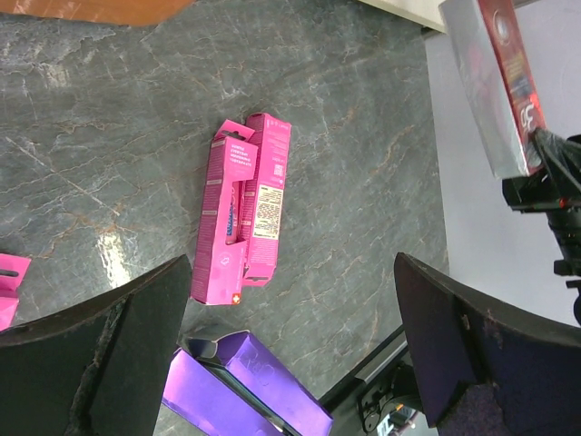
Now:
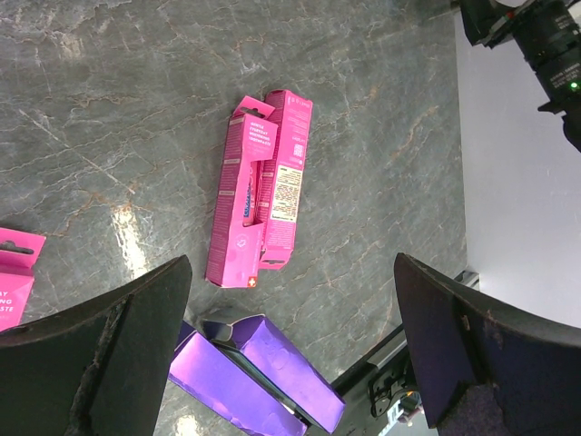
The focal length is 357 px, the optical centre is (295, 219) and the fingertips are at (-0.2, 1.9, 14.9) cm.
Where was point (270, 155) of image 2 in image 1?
[251, 175]
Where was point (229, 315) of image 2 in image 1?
[214, 332]
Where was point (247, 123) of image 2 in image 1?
[228, 145]
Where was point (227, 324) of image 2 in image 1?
[212, 341]
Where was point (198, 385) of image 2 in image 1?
[184, 403]
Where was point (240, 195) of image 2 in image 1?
[223, 214]
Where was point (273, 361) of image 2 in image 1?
[259, 378]
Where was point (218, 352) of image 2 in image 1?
[203, 370]
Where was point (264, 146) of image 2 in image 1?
[245, 167]
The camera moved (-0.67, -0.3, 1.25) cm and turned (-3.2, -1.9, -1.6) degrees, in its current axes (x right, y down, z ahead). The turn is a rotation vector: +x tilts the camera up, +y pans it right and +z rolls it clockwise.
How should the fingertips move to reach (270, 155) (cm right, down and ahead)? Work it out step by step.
In image 1: (251, 175)
Lens distortion: small
Without the rotation = (251, 175) rotated by (3.2, 1.9, 1.6) degrees = (264, 154)
Parallax in x = 264 - 270 = -6 px, too small to triangulate
Estimated depth: about 34.2 cm
Right of the camera = (x - centre x) * depth / focal length = (270 - 295) * 34.2 / 357 = -2.4 cm
Down from the camera = (y - centre y) * depth / focal length = (155 - 219) * 34.2 / 357 = -6.1 cm
Offset = (right, down, depth) - fingertips = (-2.4, -6.1, 34.2) - (-0.2, 1.9, 14.9) = (-2.2, -8.0, 19.3) cm
Between the fingers? no
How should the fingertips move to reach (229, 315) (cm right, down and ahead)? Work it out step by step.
In image 1: (214, 332)
Lens distortion: small
Without the rotation = (214, 332) rotated by (3.2, 1.9, 1.6) degrees = (225, 308)
Parallax in y = 308 - 315 = -7 px, too small to triangulate
Estimated depth: about 32.7 cm
Right of the camera = (x - centre x) * depth / focal length = (229 - 295) * 32.7 / 357 = -6.0 cm
Down from the camera = (y - centre y) * depth / focal length = (315 - 219) * 32.7 / 357 = 8.8 cm
Offset = (right, down, depth) - fingertips = (-6.0, 8.8, 32.7) - (-0.2, 1.9, 14.9) = (-5.8, 6.9, 17.8) cm
Between the fingers? no
